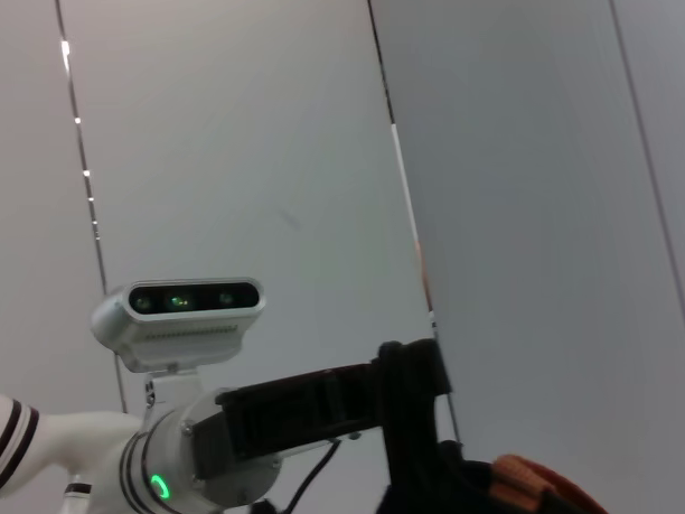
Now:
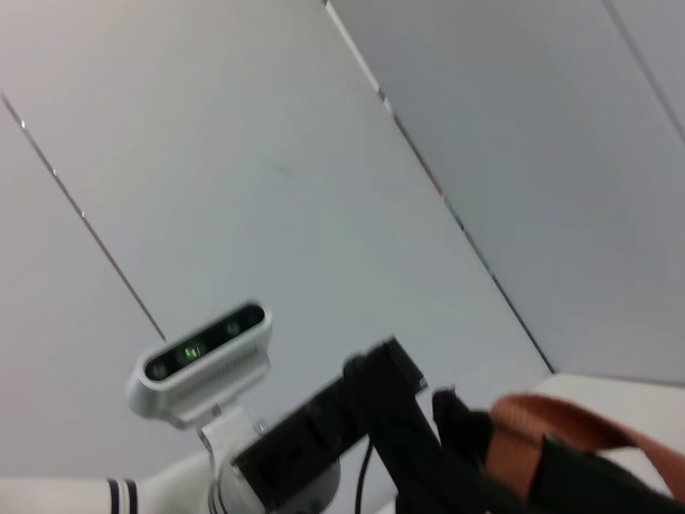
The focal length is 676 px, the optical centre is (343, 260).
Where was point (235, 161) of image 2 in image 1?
[267, 189]
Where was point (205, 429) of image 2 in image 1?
[156, 380]
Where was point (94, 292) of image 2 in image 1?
[82, 250]
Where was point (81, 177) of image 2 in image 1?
[121, 141]
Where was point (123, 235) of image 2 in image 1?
[134, 210]
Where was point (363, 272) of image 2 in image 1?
[340, 341]
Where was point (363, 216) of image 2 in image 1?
[361, 289]
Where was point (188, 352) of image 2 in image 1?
[176, 301]
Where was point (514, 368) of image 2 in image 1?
hidden
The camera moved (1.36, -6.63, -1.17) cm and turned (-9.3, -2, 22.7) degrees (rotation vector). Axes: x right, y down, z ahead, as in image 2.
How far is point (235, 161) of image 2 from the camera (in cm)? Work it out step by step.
Match in image 1: (267, 189)
Lens distortion: small
With the camera's turn undone = (267, 189) rotated by (9.3, 2, -22.7) degrees = (245, 110)
Shift in y = 110 - 161 = -51 px
Pixels from centre = 110 - 260 = -150 px
Depth = (focal length · move down - pixels from centre · move ahead) / shift = (676 · (-6.63) - (-150) · (-1.17)) / (-51) = (-4481.88 - 175.5) / (-51) = -4657.38 / (-51) = 91.3 cm
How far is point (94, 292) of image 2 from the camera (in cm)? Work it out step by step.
Match in image 1: (82, 250)
Lens distortion: small
With the camera's turn undone = (82, 250) rotated by (9.3, 2, -22.7) degrees = (102, 240)
Shift in y = 240 - 292 = -52 px
Pixels from centre = 240 - 260 = -20 px
Depth = (focal length · move down - pixels from centre · move ahead) / shift = (676 · (-6.63) - (-20) · (-1.17)) / (-52) = (-4481.88 - 23.4) / (-52) = -4505.28 / (-52) = 86.6 cm
